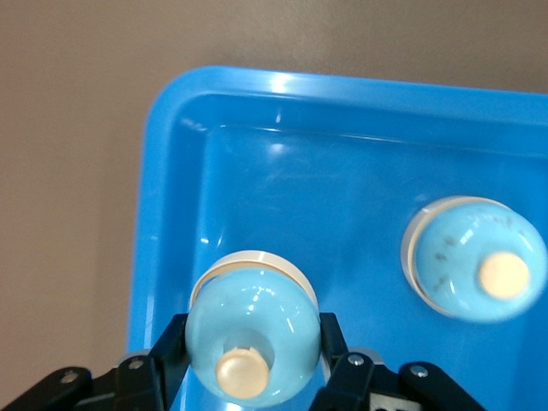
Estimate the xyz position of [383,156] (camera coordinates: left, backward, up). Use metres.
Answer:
(-0.060, -0.185, 0.028)

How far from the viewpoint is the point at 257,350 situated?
121 mm

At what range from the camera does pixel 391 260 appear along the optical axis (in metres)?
0.189

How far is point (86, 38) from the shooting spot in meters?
0.201

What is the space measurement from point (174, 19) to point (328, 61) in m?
0.095

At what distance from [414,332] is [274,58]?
17.8 cm

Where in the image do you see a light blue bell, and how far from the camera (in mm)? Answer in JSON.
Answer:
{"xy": [251, 338], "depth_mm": 123}

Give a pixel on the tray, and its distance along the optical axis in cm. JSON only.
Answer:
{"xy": [151, 171], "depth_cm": 16.8}

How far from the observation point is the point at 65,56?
20.4 cm

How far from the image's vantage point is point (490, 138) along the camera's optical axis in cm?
16.6

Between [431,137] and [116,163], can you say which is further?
[116,163]

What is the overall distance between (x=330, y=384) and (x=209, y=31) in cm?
19.1

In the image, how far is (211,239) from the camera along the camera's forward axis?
19.9cm

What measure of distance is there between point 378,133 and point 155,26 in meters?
0.145

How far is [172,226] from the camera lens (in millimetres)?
180

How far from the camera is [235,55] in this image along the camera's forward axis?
19.2 cm

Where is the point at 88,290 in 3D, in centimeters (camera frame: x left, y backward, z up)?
(12.3, -21.5, -5.5)

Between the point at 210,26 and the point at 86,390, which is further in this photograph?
the point at 210,26
